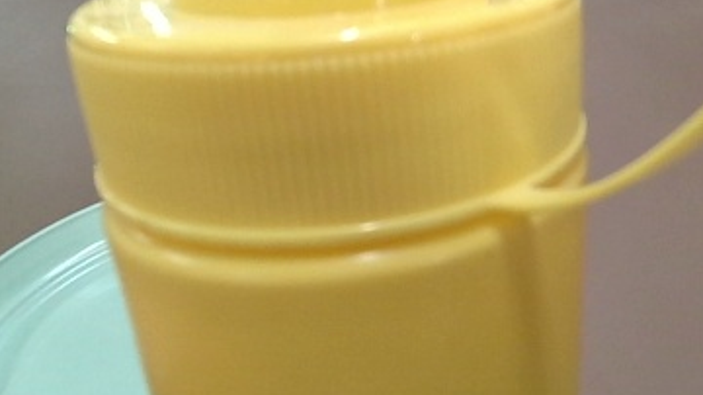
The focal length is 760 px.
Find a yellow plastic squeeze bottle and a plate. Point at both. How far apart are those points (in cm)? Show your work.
Yellow plastic squeeze bottle: pixel (317, 104), depth ≈ 7.1 cm
Plate: pixel (16, 392), depth ≈ 32.0 cm
Difference across the image ≈ 20.6 cm
Depth difference = 32.0 − 7.1 = 24.9 cm
Straight-line distance = √(difference across the image² + depth difference²) = √(20.6² + 24.9²) = 32.3 cm
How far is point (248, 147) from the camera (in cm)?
7.3
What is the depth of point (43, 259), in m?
0.381
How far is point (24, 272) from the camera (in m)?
0.373
